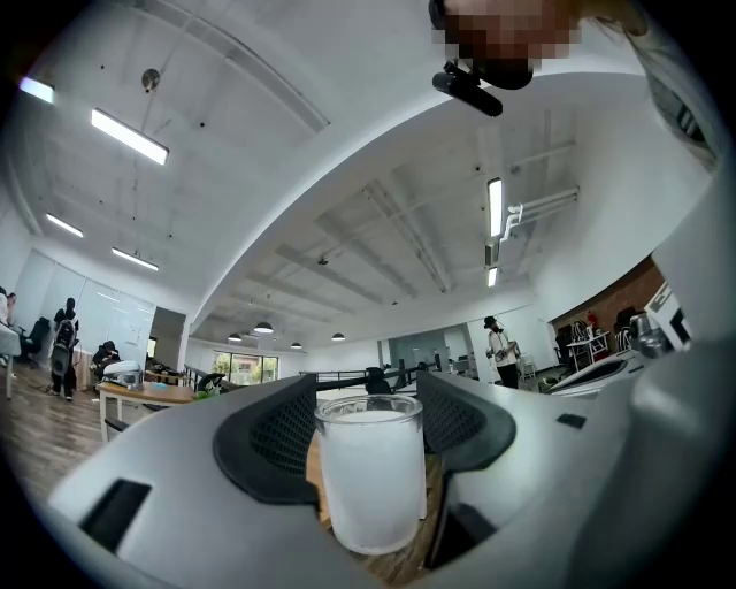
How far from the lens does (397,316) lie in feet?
22.757

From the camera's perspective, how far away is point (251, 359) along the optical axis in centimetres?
654.4

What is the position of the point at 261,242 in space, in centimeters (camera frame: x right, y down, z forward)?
(-93.3, -44.7, 137.2)

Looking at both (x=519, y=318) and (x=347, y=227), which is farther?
(x=519, y=318)

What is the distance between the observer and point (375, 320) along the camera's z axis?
289.05 inches

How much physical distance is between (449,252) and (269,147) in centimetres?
417.7

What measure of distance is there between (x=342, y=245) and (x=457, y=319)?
4.712m

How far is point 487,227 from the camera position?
3140 mm

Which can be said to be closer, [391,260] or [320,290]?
[391,260]

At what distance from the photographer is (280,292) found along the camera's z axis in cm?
560.1

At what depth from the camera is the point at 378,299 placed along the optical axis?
7.020 meters

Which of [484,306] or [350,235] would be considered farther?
[484,306]

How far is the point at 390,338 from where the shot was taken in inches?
275.58

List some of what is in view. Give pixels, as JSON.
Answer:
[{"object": "frosted white cup", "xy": [369, 472]}]

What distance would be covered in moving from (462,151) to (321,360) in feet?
28.715

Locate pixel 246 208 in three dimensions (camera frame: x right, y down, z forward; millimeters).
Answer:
(-2202, -1537, 2631)

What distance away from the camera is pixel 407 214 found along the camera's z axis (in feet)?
9.191

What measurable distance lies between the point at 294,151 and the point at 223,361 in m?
8.115
